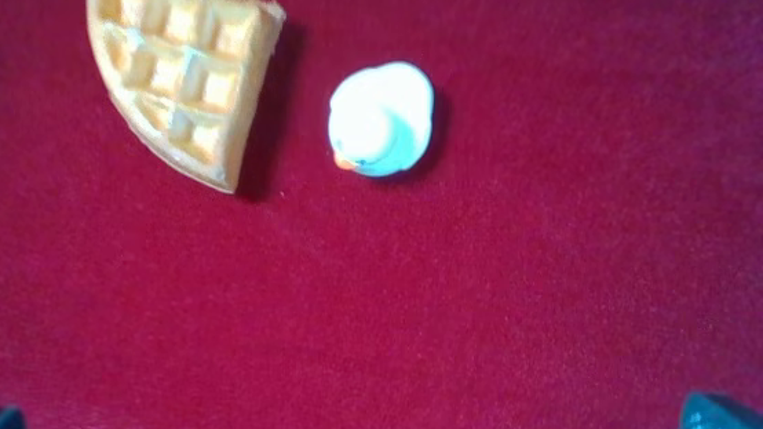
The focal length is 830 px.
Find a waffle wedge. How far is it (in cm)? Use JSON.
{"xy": [181, 61], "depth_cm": 35.7}
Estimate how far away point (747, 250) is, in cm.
37.6
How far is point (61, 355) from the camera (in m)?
0.392
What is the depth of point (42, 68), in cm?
38.9
